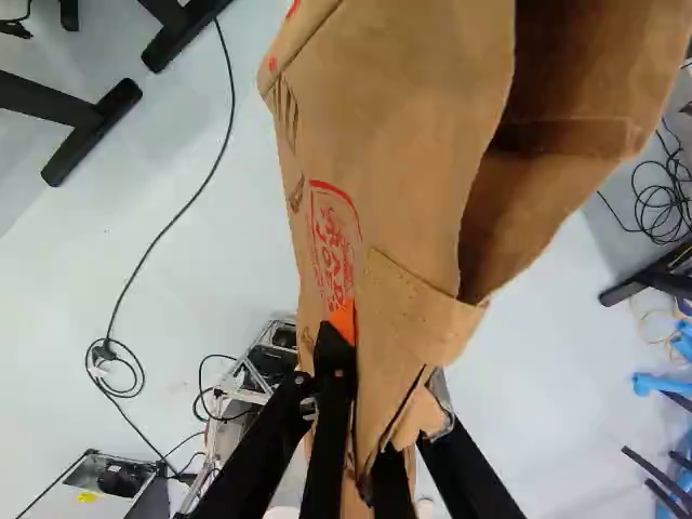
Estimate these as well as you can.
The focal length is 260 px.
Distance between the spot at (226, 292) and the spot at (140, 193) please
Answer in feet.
Somewhere around 1.8 feet.
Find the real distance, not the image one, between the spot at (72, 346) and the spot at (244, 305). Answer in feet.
3.0 feet
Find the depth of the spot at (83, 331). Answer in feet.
Maybe 4.1 feet.
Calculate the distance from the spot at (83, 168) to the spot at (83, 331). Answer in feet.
2.6 feet or so.
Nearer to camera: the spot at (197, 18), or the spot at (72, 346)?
The spot at (197, 18) is closer.
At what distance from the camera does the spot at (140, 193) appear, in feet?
Looks like 3.6 feet.
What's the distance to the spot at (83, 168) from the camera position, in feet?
3.6 feet.
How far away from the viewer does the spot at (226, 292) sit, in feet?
Somewhere near 3.9 feet.
